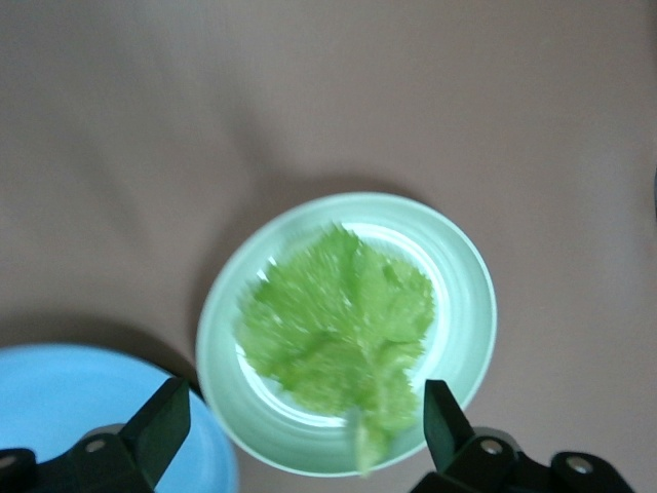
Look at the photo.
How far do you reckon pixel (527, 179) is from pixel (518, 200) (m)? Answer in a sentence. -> The actual distance between pixel (527, 179) and pixel (518, 200) is close to 0.016 m.
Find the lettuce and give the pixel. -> (339, 319)
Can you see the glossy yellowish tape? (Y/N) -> N
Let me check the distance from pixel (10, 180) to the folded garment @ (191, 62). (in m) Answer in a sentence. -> No folded garment in view, so I can't say.
